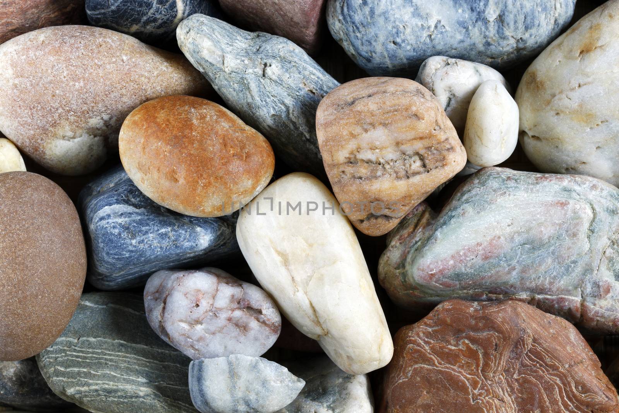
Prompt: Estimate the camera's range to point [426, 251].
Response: Roughly 17.4 cm

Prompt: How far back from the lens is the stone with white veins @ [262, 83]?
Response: Roughly 17.7 cm

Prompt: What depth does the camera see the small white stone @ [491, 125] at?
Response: Roughly 17.0 cm

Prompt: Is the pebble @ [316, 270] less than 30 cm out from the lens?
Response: Yes

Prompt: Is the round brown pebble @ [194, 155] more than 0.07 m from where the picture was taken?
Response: Yes

